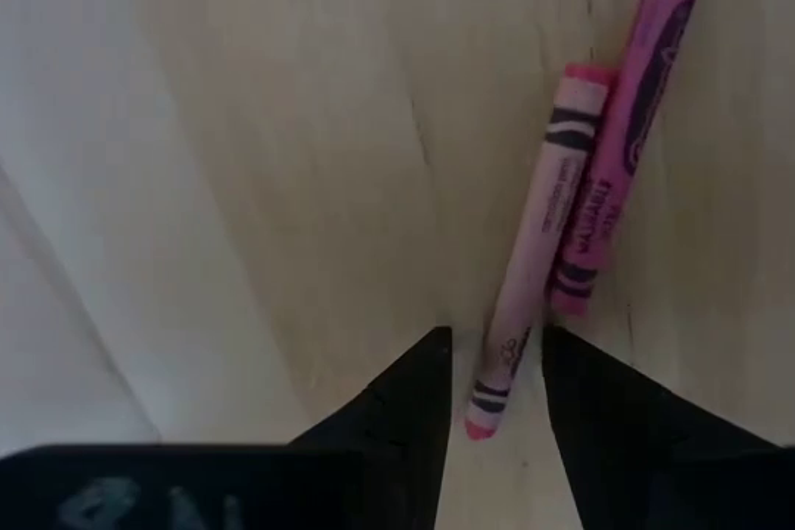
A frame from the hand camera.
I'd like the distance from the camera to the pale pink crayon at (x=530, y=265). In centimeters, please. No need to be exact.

10

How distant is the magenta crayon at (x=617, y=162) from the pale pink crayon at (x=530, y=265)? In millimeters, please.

27

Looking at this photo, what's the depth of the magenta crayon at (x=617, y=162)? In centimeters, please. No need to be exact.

9

